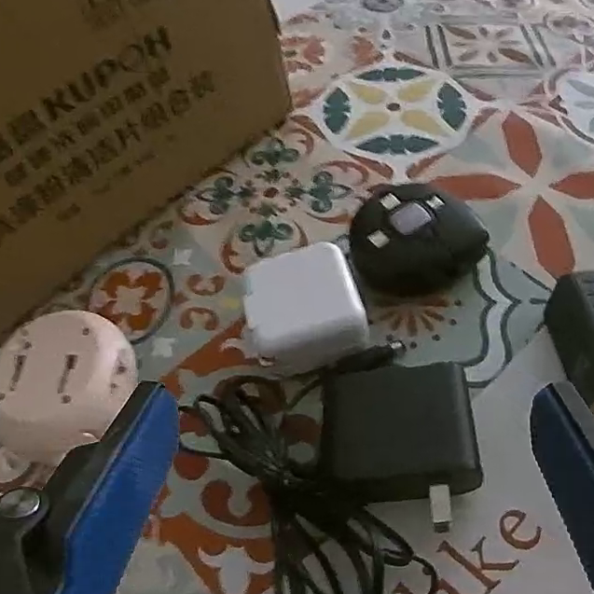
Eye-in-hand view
Which way the open cardboard box located at (43,130) moves to reach the white charger cube located at (309,307), left or right in the image: right.
to get centred horizontally in the frame, the black power adapter needs to go left.
In this shot, the vertical image direction of the white charger cube located at (309,307) with respect to the black power adapter is up.
